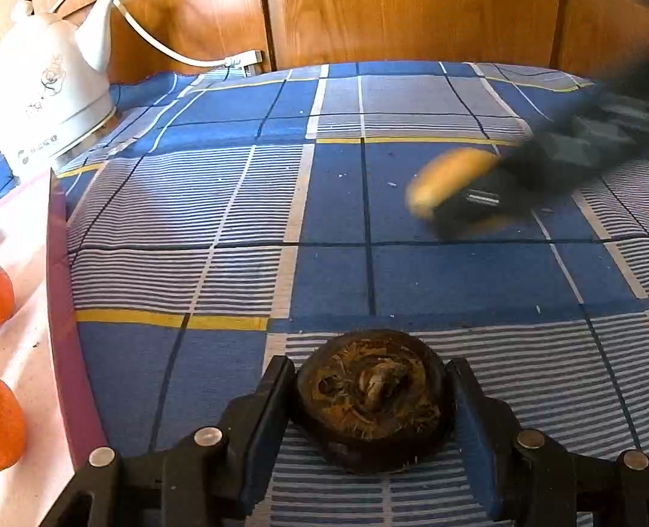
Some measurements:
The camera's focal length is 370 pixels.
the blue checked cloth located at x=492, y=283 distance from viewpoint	0.15 m.
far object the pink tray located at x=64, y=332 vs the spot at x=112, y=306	The spot at x=112, y=306.
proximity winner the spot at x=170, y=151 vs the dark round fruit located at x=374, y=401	The dark round fruit located at x=374, y=401.
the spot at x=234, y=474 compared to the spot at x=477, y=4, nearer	The spot at x=234, y=474.
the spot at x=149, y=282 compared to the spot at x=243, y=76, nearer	The spot at x=149, y=282.
